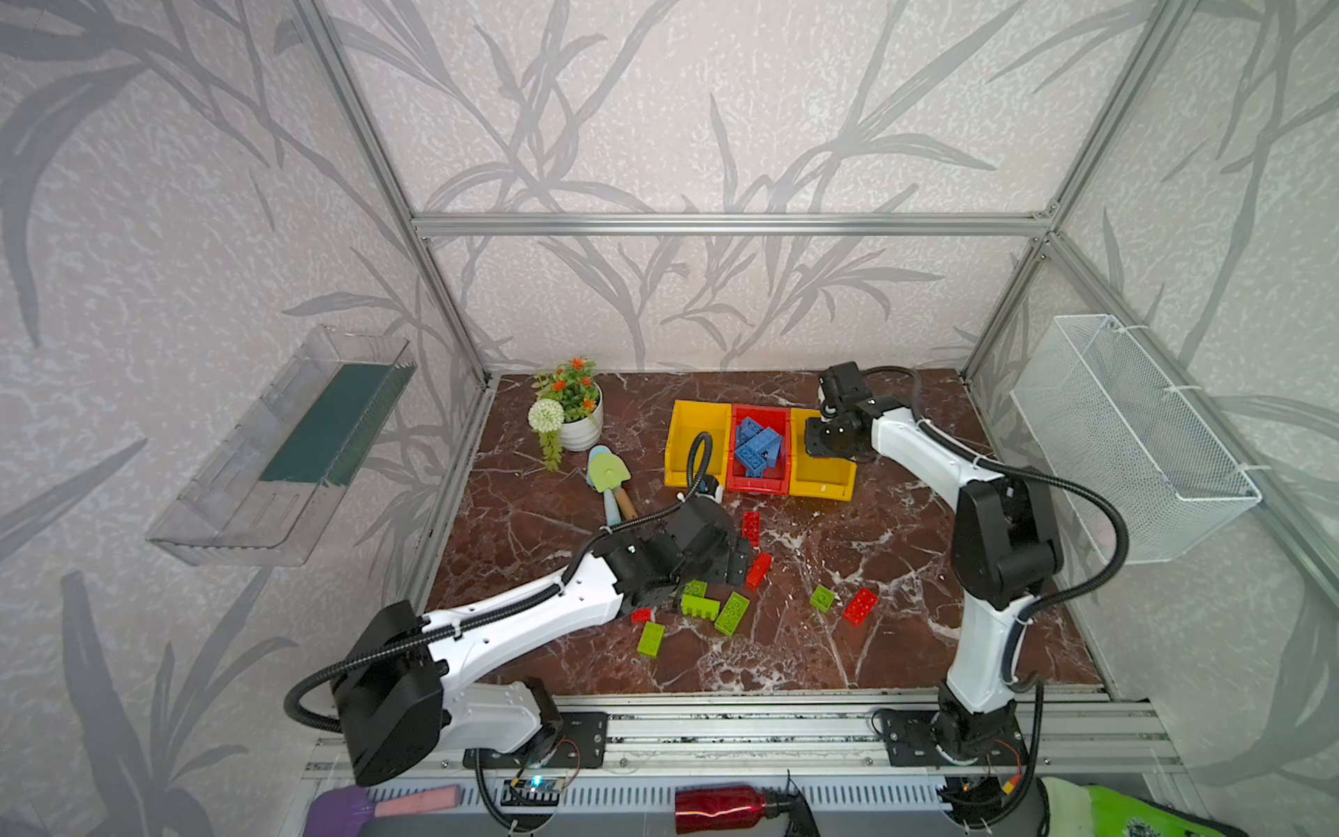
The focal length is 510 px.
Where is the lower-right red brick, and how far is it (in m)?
(860, 607), 0.860 m
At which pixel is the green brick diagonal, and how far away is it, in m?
(732, 614), 0.850 m
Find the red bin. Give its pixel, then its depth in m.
(775, 482), 0.997 m
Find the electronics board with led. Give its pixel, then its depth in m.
(540, 787), 0.719 m
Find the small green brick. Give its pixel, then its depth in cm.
(822, 598), 87.3 cm
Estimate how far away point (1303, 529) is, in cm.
56.3
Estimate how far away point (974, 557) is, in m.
0.534
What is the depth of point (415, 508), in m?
1.010
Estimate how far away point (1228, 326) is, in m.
0.670
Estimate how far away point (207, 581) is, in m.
0.595
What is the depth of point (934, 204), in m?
0.959
